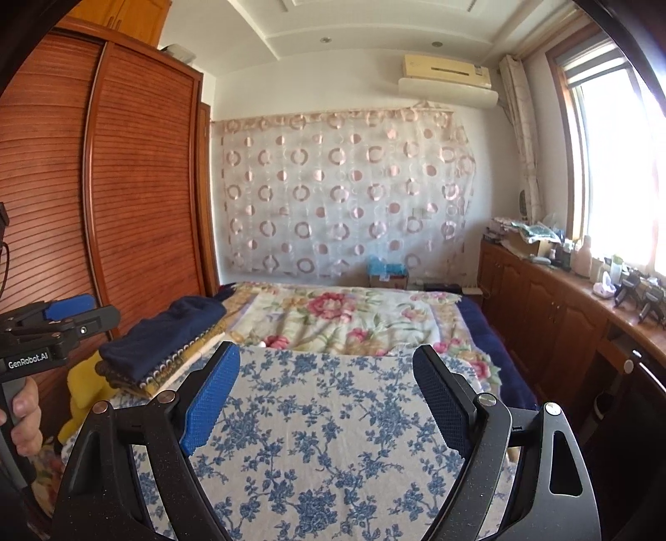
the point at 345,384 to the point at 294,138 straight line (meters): 2.03
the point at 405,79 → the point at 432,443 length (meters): 2.12
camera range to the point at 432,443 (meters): 0.29
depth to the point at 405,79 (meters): 1.44
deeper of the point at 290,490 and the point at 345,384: point at 345,384
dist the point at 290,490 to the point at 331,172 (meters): 2.07
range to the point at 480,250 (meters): 1.96
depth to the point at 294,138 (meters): 1.93
